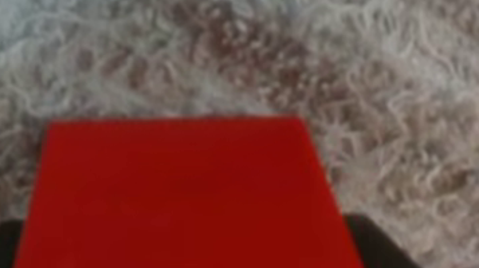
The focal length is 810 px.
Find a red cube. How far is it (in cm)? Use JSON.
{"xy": [184, 216], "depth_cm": 9.1}
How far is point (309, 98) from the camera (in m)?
0.119
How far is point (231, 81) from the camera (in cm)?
11.8
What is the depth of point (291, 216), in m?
0.091
